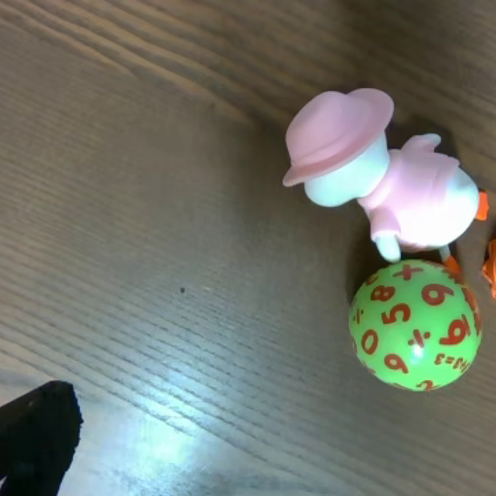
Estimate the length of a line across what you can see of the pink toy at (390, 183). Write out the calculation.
True size: about 10.1 cm
Edge pixels: (301, 111), (456, 237)
Size in pixels = sqrt((456 - 301)^2 + (237 - 111)^2) = 200 px
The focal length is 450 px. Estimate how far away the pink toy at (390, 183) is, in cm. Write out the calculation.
Distance from the camera = focal length * true size / size in pixels = 450 * 10.1 / 200 = 22.7 cm
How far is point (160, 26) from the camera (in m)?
0.256
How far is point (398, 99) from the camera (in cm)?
26.4
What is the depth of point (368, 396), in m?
0.267
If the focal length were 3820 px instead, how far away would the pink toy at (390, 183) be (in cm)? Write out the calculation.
Distance from the camera = focal length * true size / size in pixels = 3820 * 10.1 / 200 = 192.9 cm
